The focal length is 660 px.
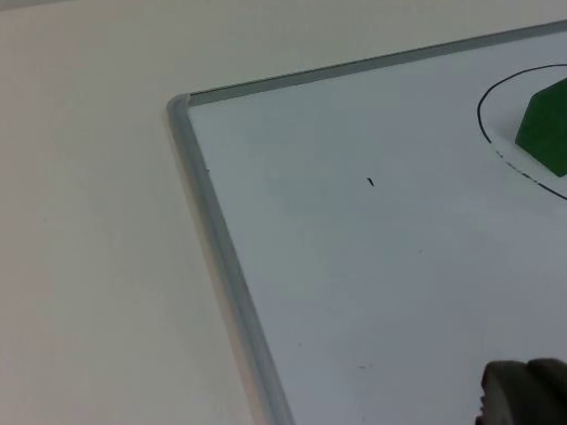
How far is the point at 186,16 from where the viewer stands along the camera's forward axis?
69.3 centimetres

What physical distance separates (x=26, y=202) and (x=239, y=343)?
0.210 meters

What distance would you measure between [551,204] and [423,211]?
0.098 metres

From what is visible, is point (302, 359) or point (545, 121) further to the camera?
point (545, 121)

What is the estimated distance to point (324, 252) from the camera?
0.484 meters

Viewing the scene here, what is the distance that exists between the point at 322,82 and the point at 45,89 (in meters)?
0.254

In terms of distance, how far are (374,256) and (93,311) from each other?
201 millimetres

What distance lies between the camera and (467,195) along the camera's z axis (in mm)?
525

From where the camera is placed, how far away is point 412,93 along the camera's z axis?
60.9cm

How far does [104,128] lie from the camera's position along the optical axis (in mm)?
573

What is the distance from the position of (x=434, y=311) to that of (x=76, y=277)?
0.249 m

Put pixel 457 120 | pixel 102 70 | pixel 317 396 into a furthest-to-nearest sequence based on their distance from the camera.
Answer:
pixel 102 70 → pixel 457 120 → pixel 317 396

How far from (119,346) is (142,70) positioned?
0.984ft

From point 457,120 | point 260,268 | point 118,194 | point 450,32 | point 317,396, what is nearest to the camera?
point 317,396

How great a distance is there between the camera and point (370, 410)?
40.3 centimetres

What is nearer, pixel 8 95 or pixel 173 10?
pixel 8 95

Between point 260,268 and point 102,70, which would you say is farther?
point 102,70

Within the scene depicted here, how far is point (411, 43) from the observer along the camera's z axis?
66.6 cm

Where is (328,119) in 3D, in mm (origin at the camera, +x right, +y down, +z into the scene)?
(39, -81, 583)

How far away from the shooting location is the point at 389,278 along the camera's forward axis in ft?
1.539

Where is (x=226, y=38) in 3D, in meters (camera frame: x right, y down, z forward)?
(-0.057, -0.174, 0.668)

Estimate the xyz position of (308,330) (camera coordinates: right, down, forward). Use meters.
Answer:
(0.017, 0.078, 0.439)

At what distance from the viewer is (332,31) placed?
67.9cm
